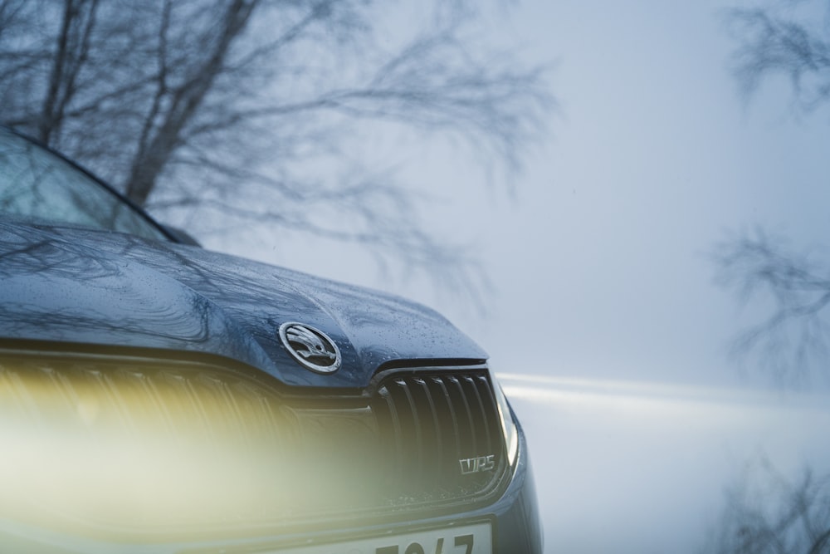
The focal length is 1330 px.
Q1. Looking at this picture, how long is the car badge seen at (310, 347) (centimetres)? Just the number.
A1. 9

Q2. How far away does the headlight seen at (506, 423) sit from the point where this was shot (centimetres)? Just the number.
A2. 192

